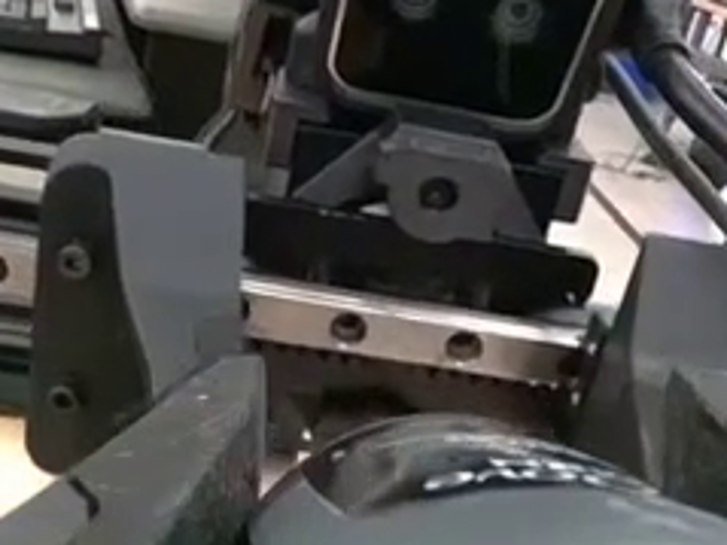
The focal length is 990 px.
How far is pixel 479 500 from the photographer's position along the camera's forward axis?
0.242 feet

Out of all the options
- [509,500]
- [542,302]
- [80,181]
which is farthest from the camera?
[542,302]

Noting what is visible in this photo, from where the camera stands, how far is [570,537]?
2.50 inches

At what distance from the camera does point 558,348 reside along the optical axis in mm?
175

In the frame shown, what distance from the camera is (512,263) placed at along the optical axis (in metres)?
0.179

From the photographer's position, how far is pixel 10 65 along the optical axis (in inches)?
34.94

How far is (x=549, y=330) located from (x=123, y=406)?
0.075 metres

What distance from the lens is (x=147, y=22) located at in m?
0.868

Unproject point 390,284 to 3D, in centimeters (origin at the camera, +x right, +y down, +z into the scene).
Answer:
(0.5, 0.2, 17.9)

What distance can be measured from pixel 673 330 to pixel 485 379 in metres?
0.040

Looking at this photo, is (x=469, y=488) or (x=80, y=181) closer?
(x=469, y=488)

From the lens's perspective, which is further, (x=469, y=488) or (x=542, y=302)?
(x=542, y=302)

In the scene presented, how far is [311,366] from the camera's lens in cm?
18.0

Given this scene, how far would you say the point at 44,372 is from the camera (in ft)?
0.519

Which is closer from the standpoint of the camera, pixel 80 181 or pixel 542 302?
pixel 80 181

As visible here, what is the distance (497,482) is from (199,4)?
0.896 metres

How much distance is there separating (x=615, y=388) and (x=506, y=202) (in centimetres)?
4.1

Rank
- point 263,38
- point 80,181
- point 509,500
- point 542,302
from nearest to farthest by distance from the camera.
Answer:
point 509,500
point 80,181
point 542,302
point 263,38

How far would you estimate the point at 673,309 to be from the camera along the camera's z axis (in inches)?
6.02

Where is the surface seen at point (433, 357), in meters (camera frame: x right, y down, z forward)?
(0.012, 0.015, 0.176)

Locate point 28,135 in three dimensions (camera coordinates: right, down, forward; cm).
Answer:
(-5.5, -2.3, 16.3)

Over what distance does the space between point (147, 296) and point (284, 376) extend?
44mm
